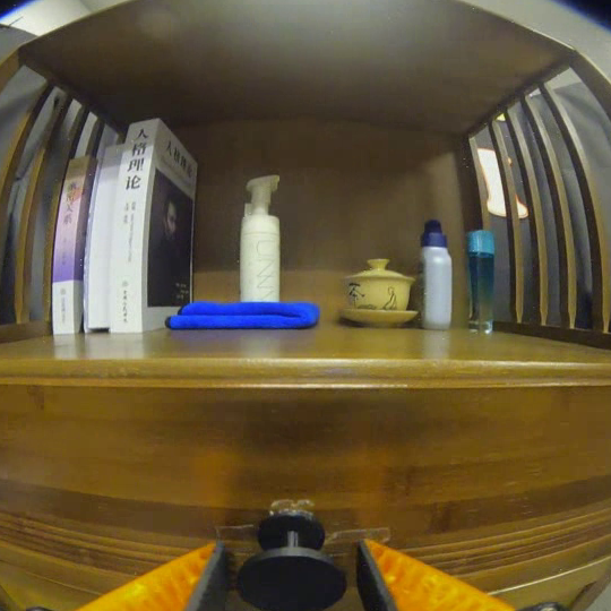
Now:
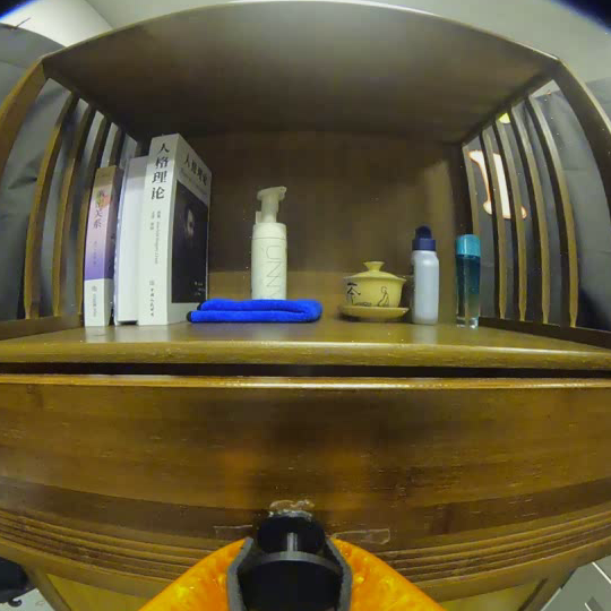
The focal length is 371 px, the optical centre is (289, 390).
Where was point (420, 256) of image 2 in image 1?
[430, 253]
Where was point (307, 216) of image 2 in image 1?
[301, 210]
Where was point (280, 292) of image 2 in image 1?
[272, 294]
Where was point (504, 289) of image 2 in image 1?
[521, 290]
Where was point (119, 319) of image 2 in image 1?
[89, 326]
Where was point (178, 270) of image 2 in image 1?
[156, 270]
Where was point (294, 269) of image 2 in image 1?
[288, 268]
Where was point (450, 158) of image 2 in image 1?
[457, 150]
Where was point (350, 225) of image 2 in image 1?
[348, 220]
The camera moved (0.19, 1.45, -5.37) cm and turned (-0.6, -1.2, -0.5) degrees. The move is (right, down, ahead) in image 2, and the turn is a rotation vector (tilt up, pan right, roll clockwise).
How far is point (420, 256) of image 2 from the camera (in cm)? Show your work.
Match in image 1: (430, 253)
Lens distortion: too large to triangulate
Estimated depth ≈ 39.9 cm
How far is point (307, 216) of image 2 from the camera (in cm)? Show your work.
Match in image 1: (301, 210)
Lens distortion: too large to triangulate
Estimated depth ≈ 49.5 cm
